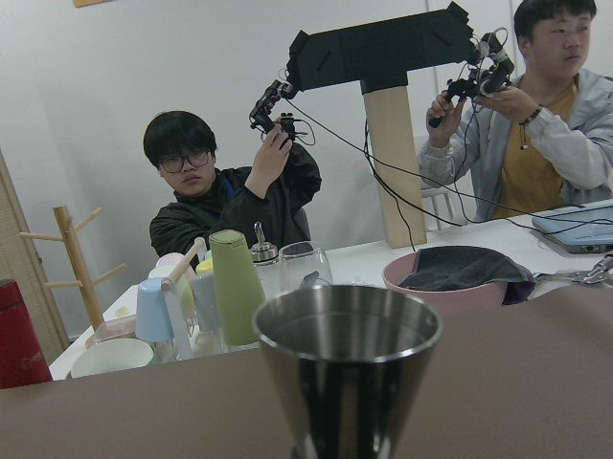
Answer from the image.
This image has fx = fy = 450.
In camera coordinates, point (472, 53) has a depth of 1047 millimeters.
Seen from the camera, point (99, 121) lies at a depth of 2297 millimeters.
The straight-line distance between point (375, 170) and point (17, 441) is 889 millimeters.
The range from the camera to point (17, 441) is 448 millimeters.
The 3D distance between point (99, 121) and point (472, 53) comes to 1930 millimeters.
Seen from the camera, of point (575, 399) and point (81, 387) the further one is point (81, 387).
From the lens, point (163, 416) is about 448 millimeters away.
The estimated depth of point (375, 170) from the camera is 1112 millimeters.
